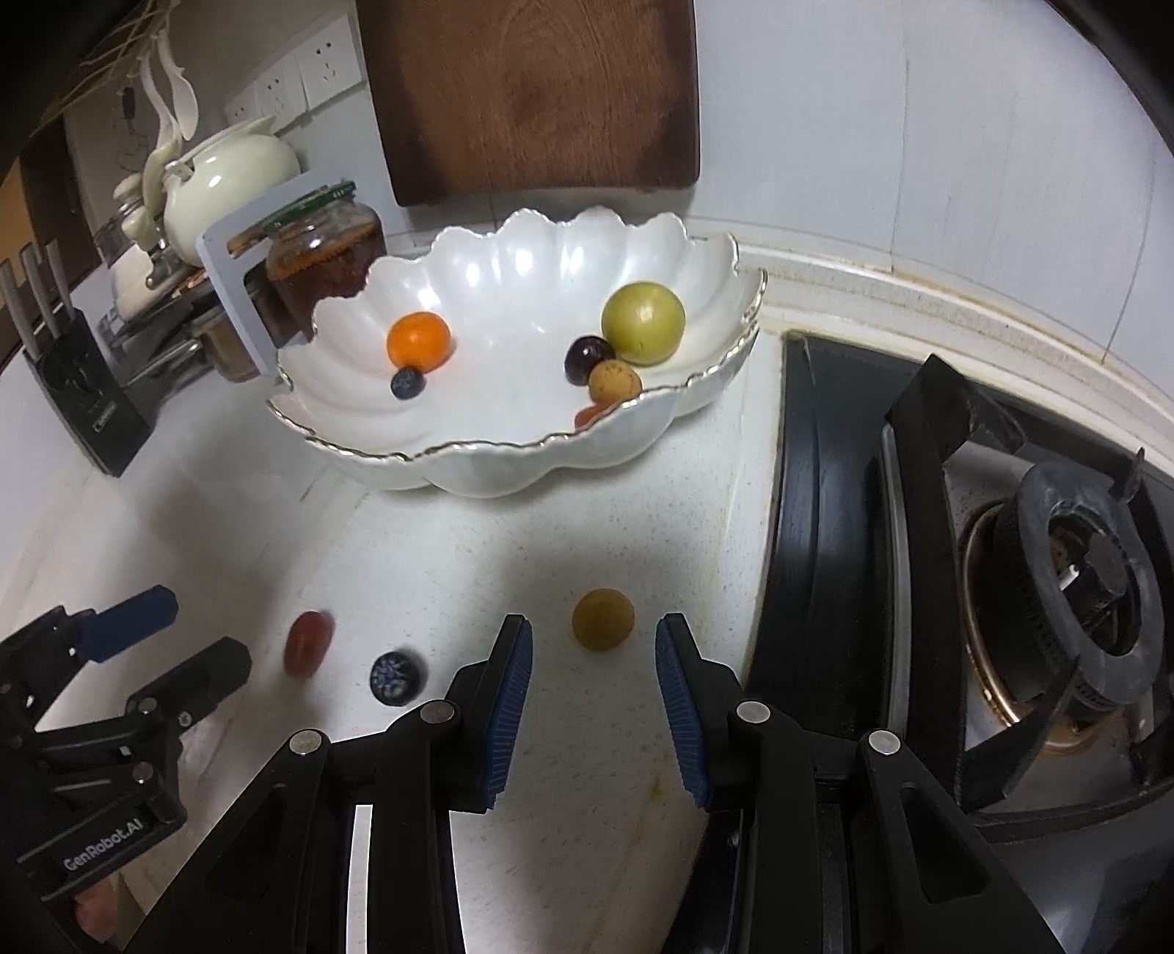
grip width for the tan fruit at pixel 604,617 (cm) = 2.4
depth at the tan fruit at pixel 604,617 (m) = 0.155
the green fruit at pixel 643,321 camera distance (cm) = 22.7
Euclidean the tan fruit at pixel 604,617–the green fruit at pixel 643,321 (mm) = 156
